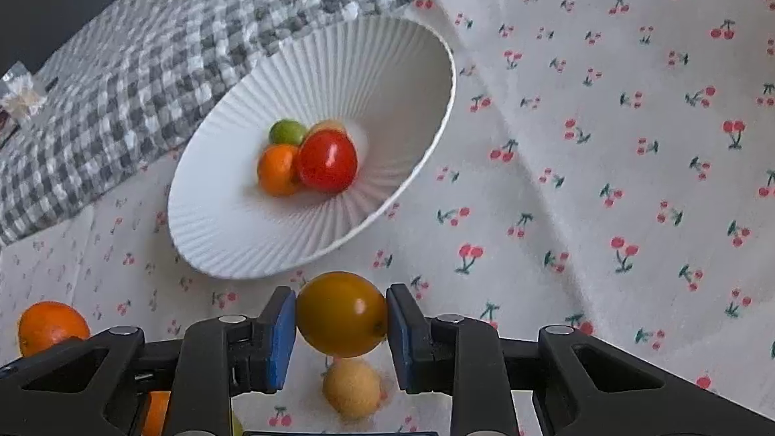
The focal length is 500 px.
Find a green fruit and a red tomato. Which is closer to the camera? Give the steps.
Green fruit: at (279, 135), depth ≈ 34.8 cm
Red tomato: at (327, 163), depth ≈ 29.8 cm
Compare the depths: 29.8 < 34.8
Closer: red tomato
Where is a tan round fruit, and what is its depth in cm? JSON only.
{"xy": [349, 383], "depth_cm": 21.5}
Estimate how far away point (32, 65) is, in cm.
94.5
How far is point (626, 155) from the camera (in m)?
0.23
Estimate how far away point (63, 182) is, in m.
0.50
